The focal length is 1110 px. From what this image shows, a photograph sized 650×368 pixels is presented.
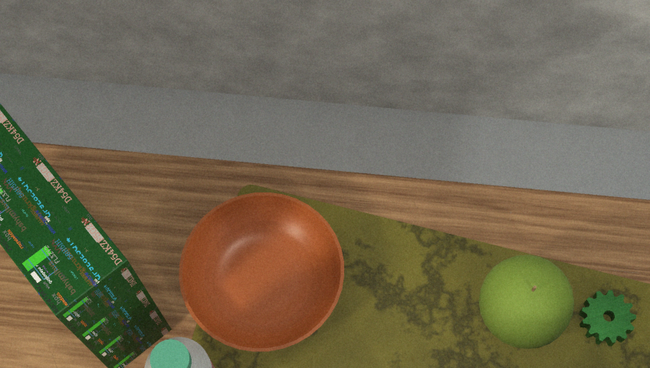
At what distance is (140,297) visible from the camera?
867mm

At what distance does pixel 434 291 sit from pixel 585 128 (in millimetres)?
790

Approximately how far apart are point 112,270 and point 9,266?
26.5 cm

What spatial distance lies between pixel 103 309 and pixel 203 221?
0.587 ft

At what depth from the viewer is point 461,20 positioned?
144.3 cm

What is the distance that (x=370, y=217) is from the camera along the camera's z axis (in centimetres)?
102.1

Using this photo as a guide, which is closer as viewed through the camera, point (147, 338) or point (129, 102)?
point (147, 338)

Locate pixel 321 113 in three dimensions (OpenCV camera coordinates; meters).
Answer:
(-0.005, -0.109, 1.719)

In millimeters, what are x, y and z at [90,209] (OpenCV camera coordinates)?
(-218, 24, 1029)

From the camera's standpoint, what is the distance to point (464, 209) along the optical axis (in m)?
1.022

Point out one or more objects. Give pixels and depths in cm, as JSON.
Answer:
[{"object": "gear", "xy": [615, 314], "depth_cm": 97.0}]

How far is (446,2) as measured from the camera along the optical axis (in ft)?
4.611

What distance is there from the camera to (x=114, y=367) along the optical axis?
95.7cm

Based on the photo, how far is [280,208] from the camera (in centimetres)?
100.3

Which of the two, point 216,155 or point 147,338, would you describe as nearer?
point 147,338

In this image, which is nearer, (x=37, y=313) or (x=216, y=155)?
(x=37, y=313)

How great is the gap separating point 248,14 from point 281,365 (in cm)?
64.7

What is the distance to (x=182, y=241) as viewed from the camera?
1.017m
